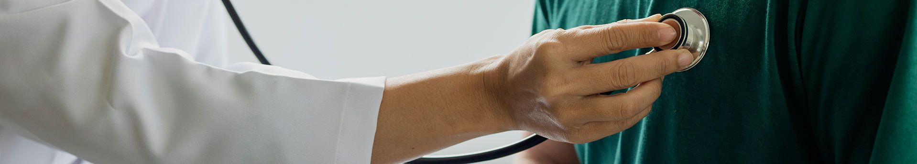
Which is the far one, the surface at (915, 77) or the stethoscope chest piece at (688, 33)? The stethoscope chest piece at (688, 33) is deeper.
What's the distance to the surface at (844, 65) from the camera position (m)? Close to 0.439 metres.
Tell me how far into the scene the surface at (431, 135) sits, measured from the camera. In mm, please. It's about 552 millimetres away.
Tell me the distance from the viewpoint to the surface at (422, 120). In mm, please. Depth: 547 millimetres.
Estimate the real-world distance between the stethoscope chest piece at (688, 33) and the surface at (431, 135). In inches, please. That's roughly 8.8 inches.
